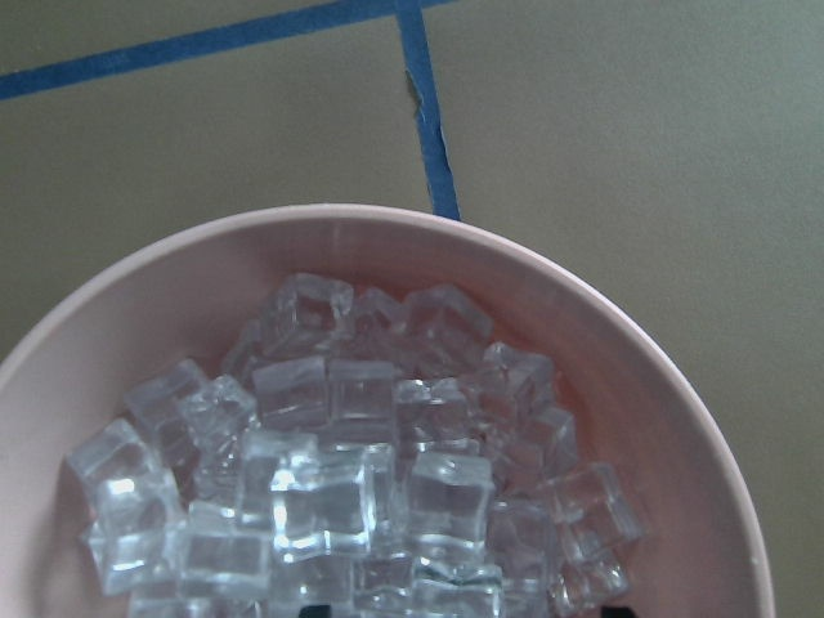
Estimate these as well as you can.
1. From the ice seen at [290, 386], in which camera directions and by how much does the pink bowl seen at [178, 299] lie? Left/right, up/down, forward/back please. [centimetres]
left: 2.7 / up: 2.7 / back: 2.0
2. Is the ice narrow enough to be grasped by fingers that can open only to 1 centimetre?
No.
